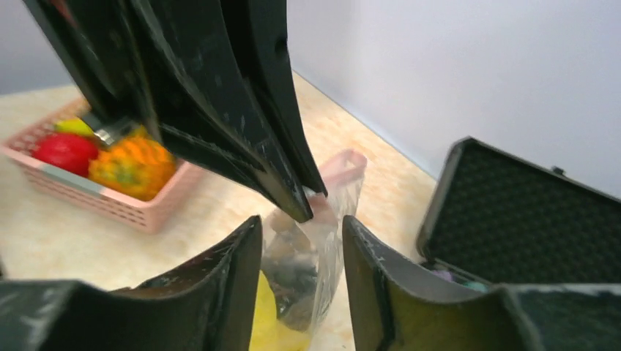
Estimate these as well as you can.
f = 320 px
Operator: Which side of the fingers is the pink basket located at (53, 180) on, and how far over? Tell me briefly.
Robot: About 32.8 cm to the left, I think.
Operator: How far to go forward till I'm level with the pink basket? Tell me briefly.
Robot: Something like 17.8 cm.
